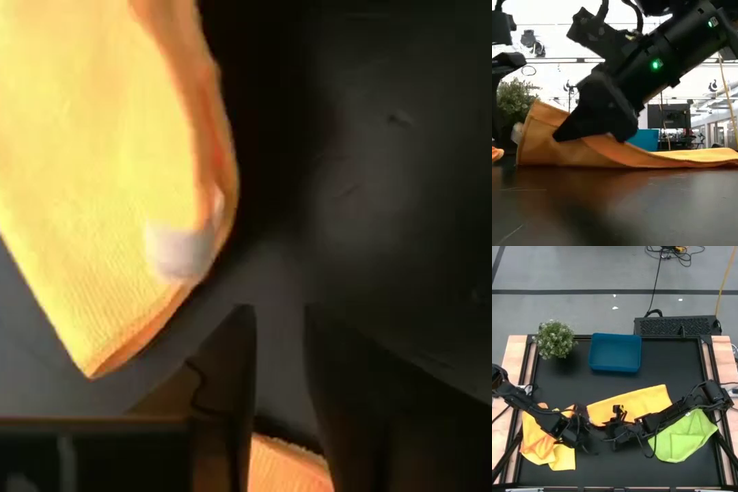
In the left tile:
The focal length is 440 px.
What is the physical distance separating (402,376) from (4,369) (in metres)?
0.194

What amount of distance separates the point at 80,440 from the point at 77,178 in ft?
0.425

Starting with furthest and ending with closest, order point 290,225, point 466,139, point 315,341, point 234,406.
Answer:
point 290,225 → point 466,139 → point 315,341 → point 234,406

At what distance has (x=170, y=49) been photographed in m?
0.110

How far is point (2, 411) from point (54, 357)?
0.153 feet

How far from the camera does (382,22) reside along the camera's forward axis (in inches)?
5.11

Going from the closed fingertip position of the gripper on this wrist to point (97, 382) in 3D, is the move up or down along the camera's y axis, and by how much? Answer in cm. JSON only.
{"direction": "down", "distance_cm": 3.6}

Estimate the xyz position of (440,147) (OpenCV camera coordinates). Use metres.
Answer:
(0.055, -0.028, 0.126)

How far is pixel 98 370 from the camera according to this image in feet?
0.500

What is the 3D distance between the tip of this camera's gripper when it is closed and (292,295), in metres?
0.037

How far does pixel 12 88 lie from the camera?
0.513 feet

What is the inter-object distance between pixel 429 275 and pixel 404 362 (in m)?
0.062

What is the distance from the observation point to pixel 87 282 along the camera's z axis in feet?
0.493

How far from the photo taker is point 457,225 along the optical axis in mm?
126

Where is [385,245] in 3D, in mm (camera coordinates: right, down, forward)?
(42, 0, 133)

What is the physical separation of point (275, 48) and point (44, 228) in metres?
0.100

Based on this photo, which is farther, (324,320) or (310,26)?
(310,26)

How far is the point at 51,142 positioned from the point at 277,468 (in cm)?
13.4

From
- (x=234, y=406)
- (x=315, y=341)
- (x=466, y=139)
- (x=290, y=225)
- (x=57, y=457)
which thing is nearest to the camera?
(x=57, y=457)

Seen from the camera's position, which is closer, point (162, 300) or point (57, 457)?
point (57, 457)

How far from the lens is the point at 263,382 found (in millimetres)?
152

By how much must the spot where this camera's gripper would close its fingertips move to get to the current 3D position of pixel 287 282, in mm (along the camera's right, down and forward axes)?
(5, -8, 36)

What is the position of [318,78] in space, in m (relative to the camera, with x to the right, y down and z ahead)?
(0.022, -0.052, 0.138)

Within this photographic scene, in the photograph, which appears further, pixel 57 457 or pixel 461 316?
pixel 461 316

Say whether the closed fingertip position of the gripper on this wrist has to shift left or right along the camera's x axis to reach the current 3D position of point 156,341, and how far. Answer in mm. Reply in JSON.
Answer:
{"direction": "left", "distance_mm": 43}

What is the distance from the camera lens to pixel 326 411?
8.6cm

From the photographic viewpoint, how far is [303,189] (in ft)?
0.466
